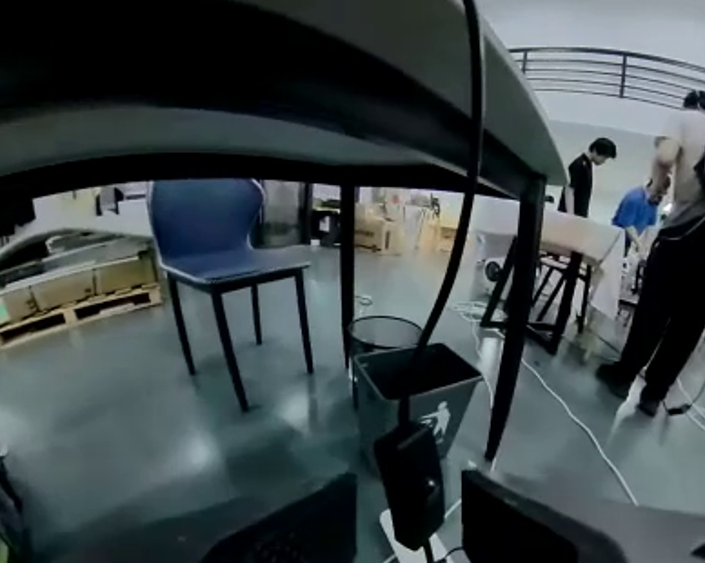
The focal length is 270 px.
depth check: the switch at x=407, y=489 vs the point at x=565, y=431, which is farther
The point at x=565, y=431.

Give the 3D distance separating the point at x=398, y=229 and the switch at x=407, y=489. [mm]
4039 millimeters.

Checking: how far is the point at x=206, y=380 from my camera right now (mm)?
953 millimeters.

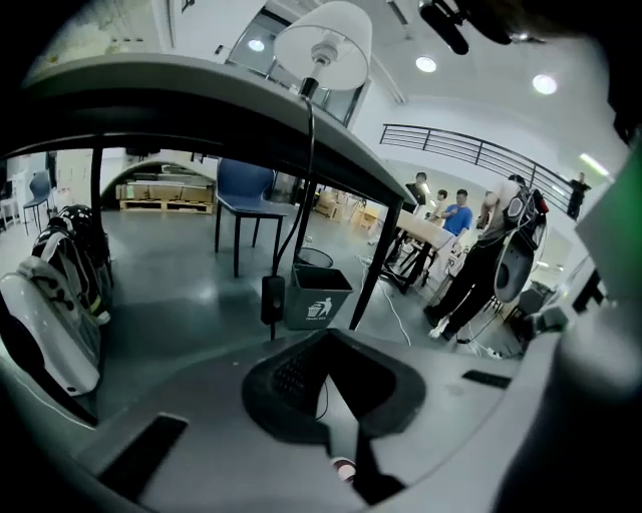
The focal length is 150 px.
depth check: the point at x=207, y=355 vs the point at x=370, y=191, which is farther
The point at x=207, y=355.

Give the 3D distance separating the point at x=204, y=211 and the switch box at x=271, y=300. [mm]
2108 millimeters.

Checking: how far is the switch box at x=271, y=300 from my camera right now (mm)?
168 millimeters.

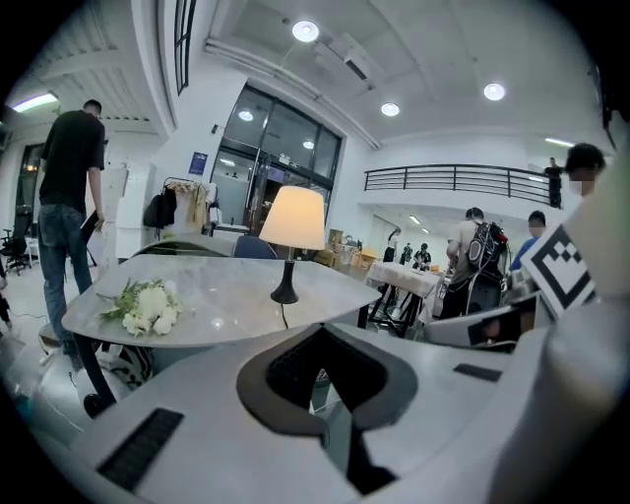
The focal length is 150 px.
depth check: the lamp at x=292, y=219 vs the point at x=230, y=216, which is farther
The point at x=230, y=216.

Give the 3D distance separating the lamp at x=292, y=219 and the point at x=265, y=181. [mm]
3326 millimeters.

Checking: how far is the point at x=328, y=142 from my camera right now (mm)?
4240 millimeters.

